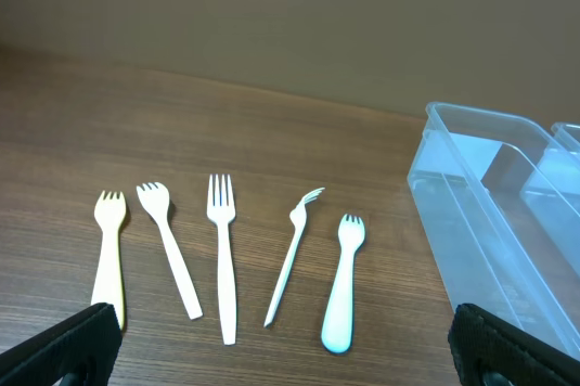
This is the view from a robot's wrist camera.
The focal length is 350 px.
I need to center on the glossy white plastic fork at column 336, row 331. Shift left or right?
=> right
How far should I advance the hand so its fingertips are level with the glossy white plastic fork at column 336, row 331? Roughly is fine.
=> 12 centimetres
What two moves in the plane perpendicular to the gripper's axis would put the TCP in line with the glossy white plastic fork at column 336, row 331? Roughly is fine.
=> 4 centimetres right, 13 centimetres down
